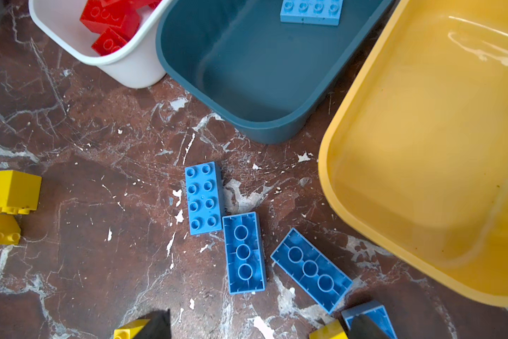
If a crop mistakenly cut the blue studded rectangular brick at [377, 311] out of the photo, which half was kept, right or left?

left

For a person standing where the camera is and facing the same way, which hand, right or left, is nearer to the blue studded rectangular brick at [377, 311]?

right

